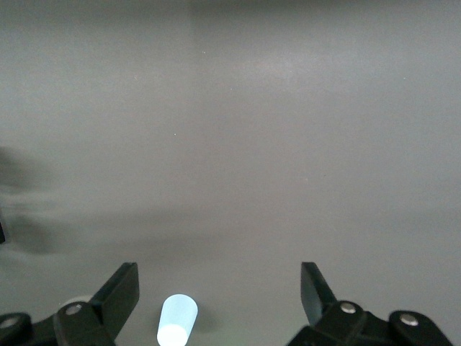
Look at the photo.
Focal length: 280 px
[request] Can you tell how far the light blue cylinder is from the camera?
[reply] 546 mm
